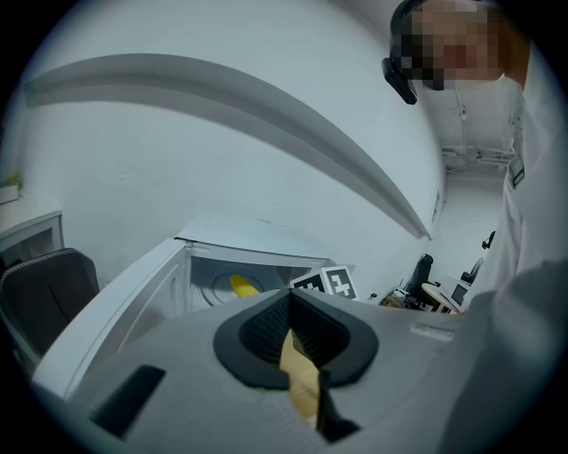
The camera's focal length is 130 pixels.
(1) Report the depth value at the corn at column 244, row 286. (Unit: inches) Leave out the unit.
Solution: 14.5
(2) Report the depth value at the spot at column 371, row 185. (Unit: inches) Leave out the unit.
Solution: 35.3
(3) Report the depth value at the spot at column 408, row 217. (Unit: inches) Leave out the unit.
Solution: 53.6
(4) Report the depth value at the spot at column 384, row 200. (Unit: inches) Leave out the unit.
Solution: 40.1
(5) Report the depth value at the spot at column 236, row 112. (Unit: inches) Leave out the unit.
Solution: 18.2
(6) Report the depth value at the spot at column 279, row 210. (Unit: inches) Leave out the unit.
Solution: 25.7
